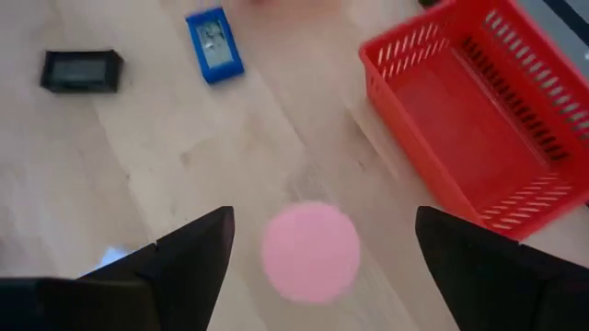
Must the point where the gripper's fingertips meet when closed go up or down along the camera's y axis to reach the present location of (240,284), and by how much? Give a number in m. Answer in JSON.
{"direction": "down", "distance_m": 0.068}

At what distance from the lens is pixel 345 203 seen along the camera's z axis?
22.9 centimetres

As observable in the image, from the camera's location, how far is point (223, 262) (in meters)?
0.094

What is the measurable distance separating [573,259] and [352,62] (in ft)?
0.726

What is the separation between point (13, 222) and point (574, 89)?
41.3 cm

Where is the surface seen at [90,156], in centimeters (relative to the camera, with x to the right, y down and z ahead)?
(-16.9, -0.8, 24.4)

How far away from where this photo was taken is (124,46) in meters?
0.265

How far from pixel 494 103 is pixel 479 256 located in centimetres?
21.2

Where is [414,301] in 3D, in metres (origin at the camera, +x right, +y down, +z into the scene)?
(0.085, 0.097, 0.213)

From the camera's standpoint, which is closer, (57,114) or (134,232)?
(134,232)

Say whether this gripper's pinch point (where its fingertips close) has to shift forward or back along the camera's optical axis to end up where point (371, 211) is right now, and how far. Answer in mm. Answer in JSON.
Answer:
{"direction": "forward", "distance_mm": 118}

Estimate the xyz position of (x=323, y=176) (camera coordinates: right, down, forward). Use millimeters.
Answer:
(21, 8, 234)

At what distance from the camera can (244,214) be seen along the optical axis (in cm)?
22.9

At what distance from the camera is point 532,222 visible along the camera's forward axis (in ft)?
0.558

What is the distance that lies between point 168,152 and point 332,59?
0.515ft

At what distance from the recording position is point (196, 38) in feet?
0.813

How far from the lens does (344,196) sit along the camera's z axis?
0.755 feet

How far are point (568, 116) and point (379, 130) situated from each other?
12.2 centimetres

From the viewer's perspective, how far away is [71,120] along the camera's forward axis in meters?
0.251

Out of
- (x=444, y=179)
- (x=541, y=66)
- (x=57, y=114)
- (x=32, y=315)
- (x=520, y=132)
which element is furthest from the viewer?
(x=57, y=114)

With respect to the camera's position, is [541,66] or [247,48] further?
[247,48]

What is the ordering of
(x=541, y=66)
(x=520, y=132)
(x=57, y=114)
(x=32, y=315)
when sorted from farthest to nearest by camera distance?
(x=57, y=114) > (x=520, y=132) > (x=541, y=66) > (x=32, y=315)

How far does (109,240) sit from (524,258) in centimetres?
25.6

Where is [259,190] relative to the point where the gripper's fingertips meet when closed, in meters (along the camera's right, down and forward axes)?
(-0.040, 0.000, 0.124)

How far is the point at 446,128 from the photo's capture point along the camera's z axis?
0.773 feet

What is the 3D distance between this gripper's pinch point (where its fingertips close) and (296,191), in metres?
0.123

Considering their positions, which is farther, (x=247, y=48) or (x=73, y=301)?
(x=247, y=48)
